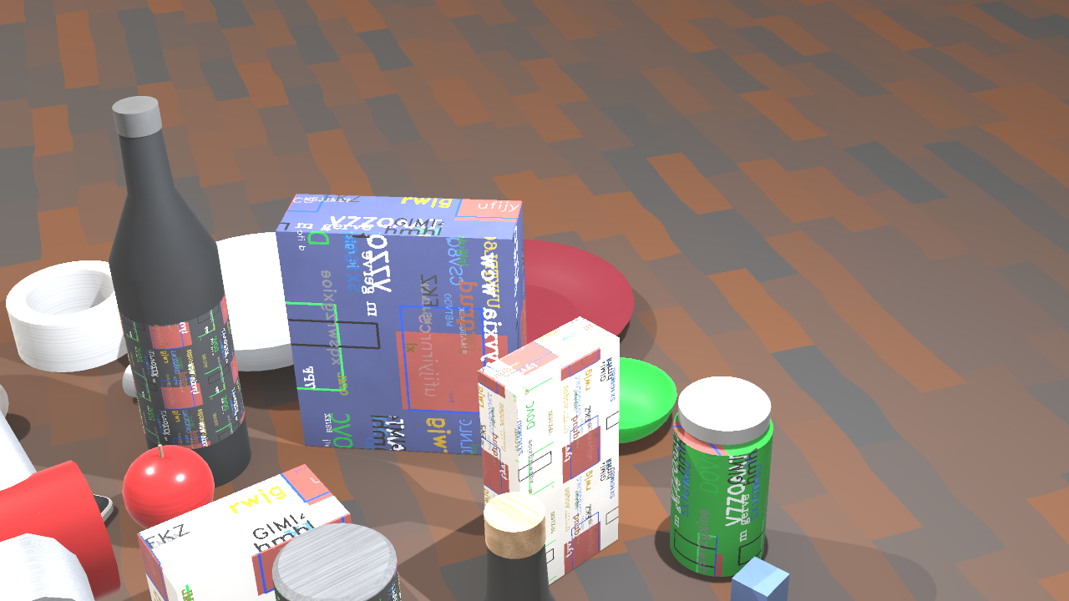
At what distance from the camera does the box near column 557, row 436 appear? No need to be exact.
The camera is 36 inches from the box near column 557, row 436.
How far is the box near column 557, row 436 located from the surface at column 396, row 222? No need to be exact.
Best guess: 8 inches.
The bottle near column 174, row 306 is how far from the camera? No need to be exact.
The depth is 39 inches.
What distance separates the jar near column 720, row 475 from the camera? No need to be exact.
Somewhere near 36 inches.
Which lies at the greater depth: the surface at column 220, row 578 or the surface at column 327, row 189?
It would be the surface at column 327, row 189.
Please determine whether the surface at column 640, row 438 is closer to the camera than the surface at column 4, row 143. (yes/no)
yes
which one is more distant the surface at column 113, row 382 or the surface at column 155, row 244
That's the surface at column 113, row 382.
the depth at the surface at column 396, row 222? No need to be exact.
Roughly 40 inches from the viewpoint.
